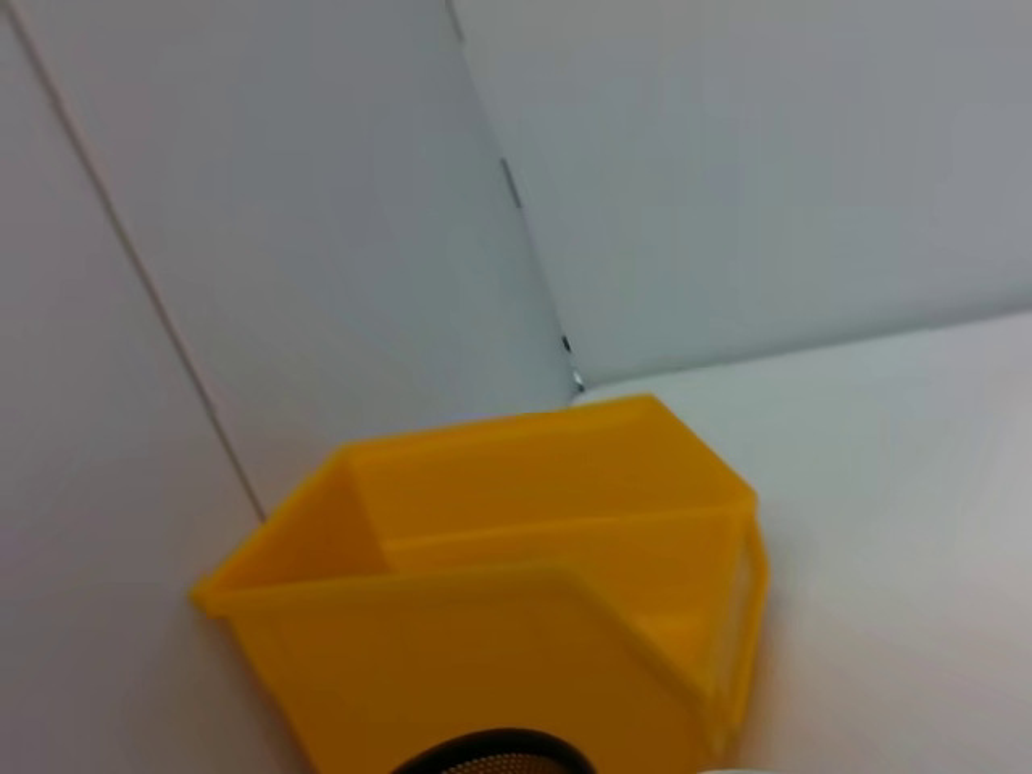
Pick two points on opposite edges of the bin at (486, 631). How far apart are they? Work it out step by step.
Actual size: about 25.3 cm
Edge pixels: (197, 584), (766, 584)
Size in the image = 766 - 197 = 569 px
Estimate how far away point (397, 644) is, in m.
0.398
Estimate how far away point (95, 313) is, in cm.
40.9
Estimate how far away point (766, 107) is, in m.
0.698
